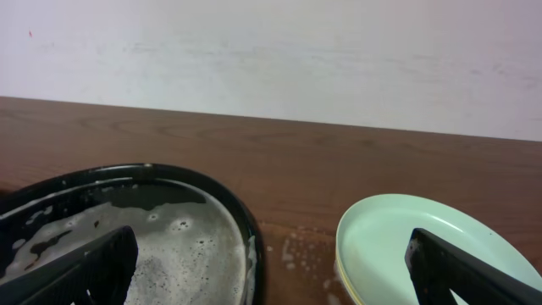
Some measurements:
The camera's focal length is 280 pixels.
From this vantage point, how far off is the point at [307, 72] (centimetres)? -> 56.2 centimetres
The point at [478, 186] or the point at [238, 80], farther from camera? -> the point at [238, 80]
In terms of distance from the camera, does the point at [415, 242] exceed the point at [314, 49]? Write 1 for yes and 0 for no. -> 0
